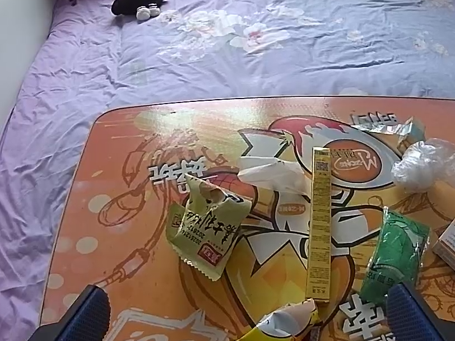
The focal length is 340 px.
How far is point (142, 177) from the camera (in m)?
0.318
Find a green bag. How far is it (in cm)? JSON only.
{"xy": [397, 253], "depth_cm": 25.2}
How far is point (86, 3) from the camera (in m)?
1.182
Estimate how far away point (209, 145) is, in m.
0.346
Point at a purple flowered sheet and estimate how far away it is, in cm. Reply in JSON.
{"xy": [307, 34], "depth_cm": 100.5}
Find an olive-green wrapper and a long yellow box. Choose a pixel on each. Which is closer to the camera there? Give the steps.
Olive-green wrapper: at (209, 228), depth ≈ 23.6 cm
Long yellow box: at (321, 216), depth ≈ 27.2 cm
Compare the depths: 23.6 < 27.2
Closer: olive-green wrapper
